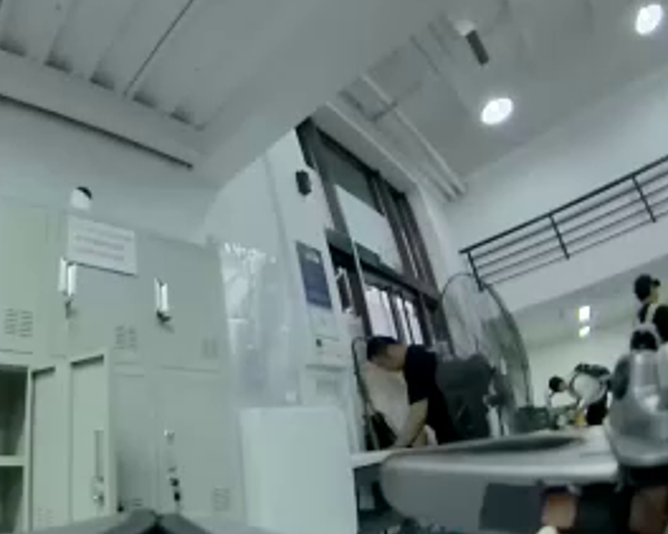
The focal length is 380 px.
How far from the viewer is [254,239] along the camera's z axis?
222.9cm

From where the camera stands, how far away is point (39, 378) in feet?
2.069

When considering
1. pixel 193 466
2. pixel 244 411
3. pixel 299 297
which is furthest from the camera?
pixel 299 297

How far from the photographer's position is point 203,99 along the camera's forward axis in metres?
1.905

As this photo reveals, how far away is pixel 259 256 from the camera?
1591mm

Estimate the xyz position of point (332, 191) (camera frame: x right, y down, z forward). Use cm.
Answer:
(0.3, -75.9, 402.7)

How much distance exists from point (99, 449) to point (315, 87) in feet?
5.472

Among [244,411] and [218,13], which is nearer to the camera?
[244,411]

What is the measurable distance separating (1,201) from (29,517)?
2.552 ft

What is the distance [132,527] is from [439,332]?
544.0 centimetres

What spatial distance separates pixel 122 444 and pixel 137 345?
0.873 feet

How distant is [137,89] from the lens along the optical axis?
5.586 ft

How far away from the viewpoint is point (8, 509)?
653 millimetres

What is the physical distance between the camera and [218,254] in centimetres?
129.7

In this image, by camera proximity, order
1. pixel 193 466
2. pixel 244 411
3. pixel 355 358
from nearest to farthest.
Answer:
pixel 193 466
pixel 244 411
pixel 355 358

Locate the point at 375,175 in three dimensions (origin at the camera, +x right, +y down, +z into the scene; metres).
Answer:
(0.598, -1.248, 5.621)

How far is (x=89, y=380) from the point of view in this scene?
0.584m

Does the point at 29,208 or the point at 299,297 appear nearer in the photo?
the point at 29,208

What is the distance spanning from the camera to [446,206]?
22.141 ft

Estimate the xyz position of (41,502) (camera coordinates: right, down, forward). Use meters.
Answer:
(-0.534, 0.469, 0.504)

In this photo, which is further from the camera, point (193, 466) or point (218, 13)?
point (218, 13)

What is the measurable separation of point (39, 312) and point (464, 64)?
5299 mm

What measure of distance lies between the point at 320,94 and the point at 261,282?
899 millimetres
